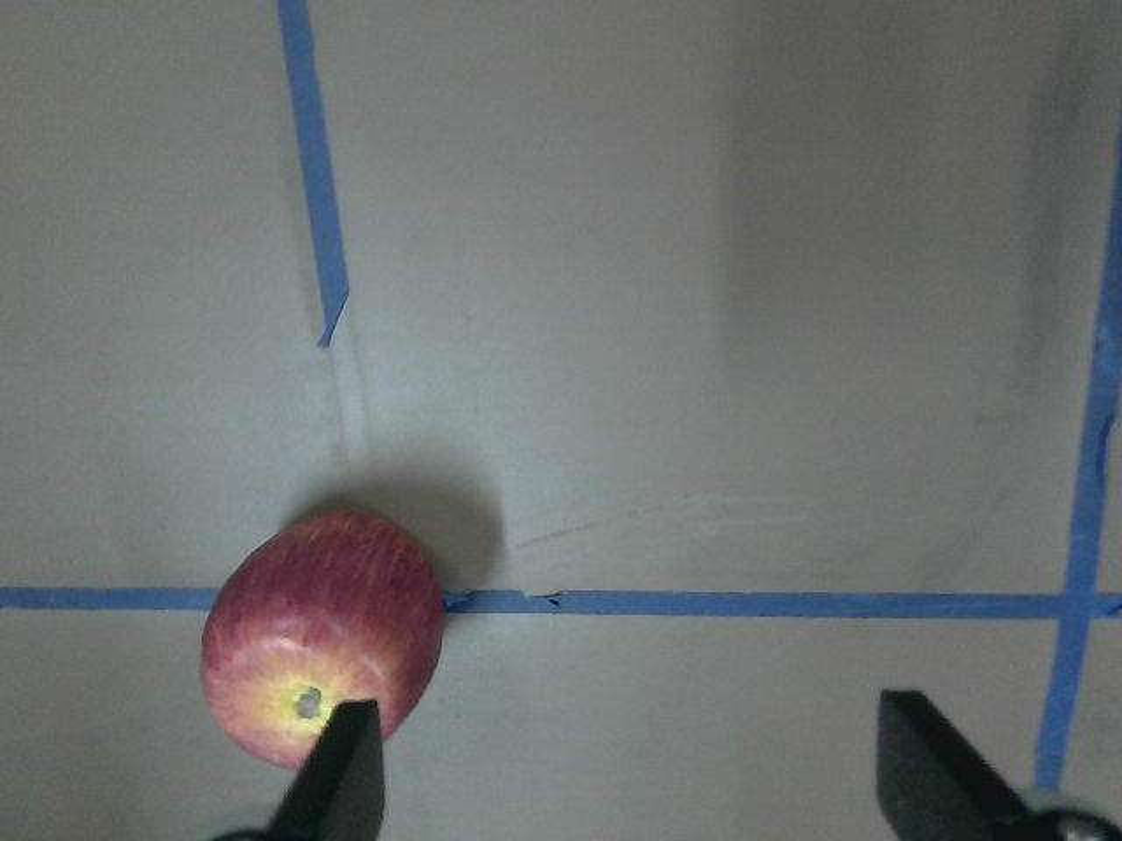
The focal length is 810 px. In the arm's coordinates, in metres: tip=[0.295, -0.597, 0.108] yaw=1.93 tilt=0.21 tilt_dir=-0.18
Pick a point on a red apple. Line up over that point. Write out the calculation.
Red apple: at (328, 617)
Spot straight below the gripper: (640, 503)
Gap right in the picture ~ -0.090 m
Gap up in the picture ~ -0.020 m
Picture right, in the arm's axes = (cos(yaw), sin(yaw)) = (cos(1.93), sin(1.93)) = (-0.352, 0.936)
Picture up, in the arm's axes = (-sin(yaw), cos(yaw)) = (-0.936, -0.352)
Move = gap right * picture right + gap up * picture up = -0.090 * (-0.352, 0.936) + (-0.020) * (-0.936, -0.352) = (0.050, -0.077) m
New position = tip + move = (0.295, -0.597) + (0.050, -0.077) = (0.345, -0.674) m
Length of the move = sqrt(0.050**2 + (-0.077)**2) = 0.092 m
Lined up before moving (within 0.02 m)? 0.092 >= 0.02, so no
